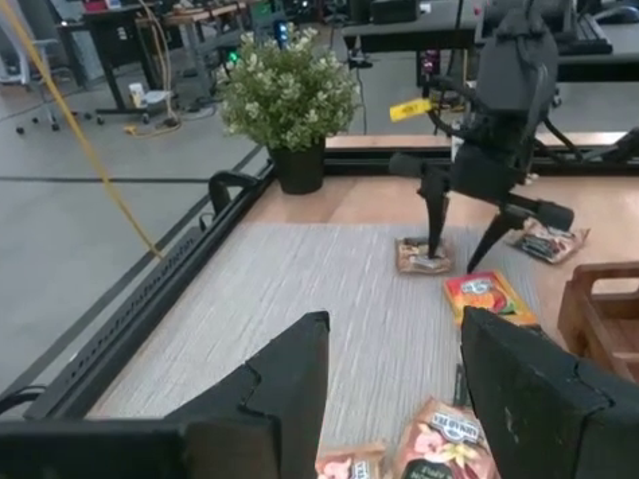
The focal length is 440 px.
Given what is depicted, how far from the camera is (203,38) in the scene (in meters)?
4.772

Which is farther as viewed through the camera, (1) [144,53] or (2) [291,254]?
(1) [144,53]

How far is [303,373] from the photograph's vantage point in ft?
0.241

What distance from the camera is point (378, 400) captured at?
1.085ft

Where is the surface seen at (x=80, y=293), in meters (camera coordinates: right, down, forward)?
(-1.091, 0.250, 2.060)

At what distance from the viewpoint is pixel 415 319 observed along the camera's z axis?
39.8 cm

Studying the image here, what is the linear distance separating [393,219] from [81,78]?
5145 mm

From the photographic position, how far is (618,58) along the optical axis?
87.9 cm

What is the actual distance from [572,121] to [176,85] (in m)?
3.645

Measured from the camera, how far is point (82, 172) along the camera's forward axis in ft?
11.099

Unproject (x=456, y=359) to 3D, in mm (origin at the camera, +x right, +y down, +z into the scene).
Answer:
(114, 100, 353)

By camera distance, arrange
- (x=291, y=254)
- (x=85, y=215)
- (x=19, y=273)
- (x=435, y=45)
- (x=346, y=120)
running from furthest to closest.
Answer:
(x=85, y=215) > (x=19, y=273) > (x=435, y=45) > (x=346, y=120) > (x=291, y=254)

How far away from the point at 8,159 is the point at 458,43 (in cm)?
406.3

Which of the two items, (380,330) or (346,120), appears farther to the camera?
(346,120)

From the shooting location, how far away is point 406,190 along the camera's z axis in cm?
61.9

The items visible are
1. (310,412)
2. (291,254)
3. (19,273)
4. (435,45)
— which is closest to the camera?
(310,412)

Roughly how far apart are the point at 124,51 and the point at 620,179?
14.201 feet

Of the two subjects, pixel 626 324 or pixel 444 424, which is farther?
pixel 626 324

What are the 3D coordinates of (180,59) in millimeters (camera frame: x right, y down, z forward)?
(-1427, -1861, 4627)

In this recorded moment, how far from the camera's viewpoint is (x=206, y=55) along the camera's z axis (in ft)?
15.296

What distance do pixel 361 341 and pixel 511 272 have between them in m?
0.179

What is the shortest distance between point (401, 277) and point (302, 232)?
15.9 centimetres

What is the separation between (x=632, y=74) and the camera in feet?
2.936
